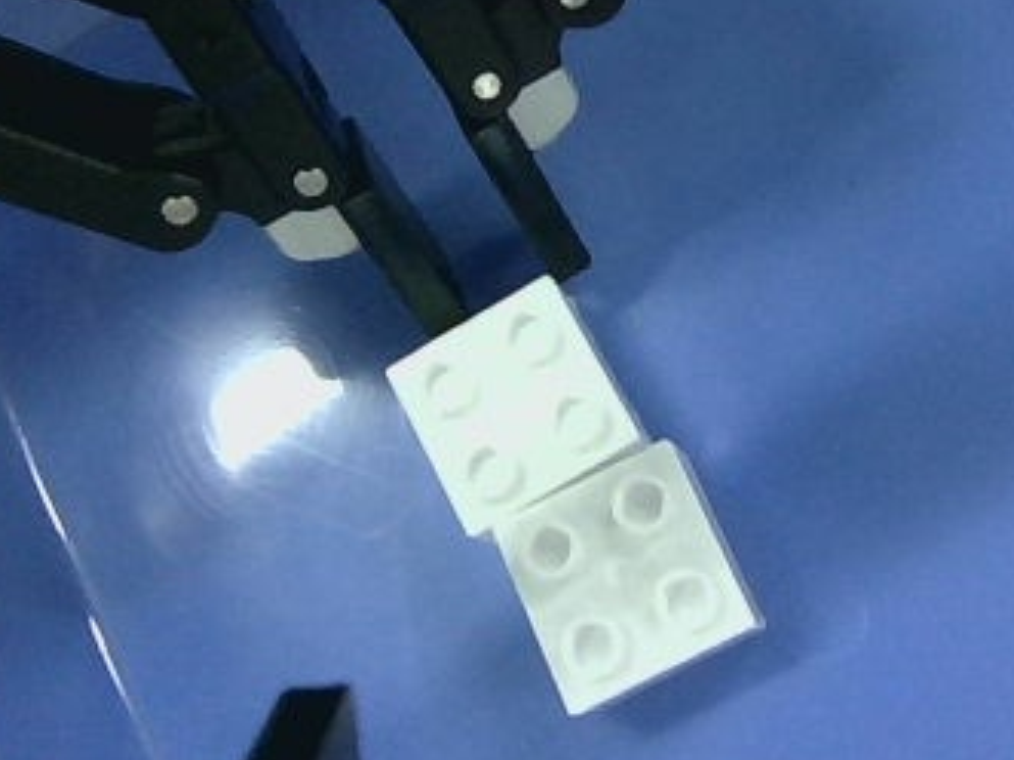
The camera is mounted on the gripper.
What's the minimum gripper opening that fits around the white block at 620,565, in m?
0.031 meters

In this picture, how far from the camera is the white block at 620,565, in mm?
218 millimeters

